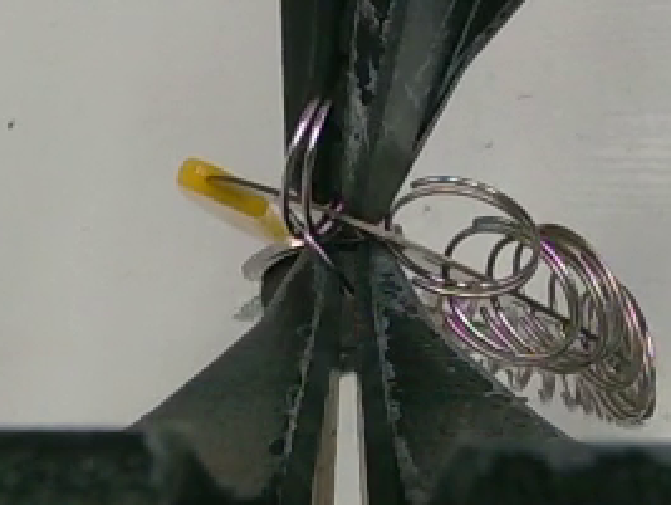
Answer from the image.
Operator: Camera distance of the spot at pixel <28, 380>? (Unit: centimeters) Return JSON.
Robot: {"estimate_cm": 52.3}
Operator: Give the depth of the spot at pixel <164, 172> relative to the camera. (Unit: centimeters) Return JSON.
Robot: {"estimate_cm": 52.9}
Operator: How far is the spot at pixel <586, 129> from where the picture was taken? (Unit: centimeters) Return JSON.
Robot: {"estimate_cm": 46.2}
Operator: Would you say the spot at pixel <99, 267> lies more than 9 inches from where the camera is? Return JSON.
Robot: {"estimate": true}
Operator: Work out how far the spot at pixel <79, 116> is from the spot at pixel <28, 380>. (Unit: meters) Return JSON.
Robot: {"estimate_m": 0.147}
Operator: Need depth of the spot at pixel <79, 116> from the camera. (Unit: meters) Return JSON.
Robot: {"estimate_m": 0.556}
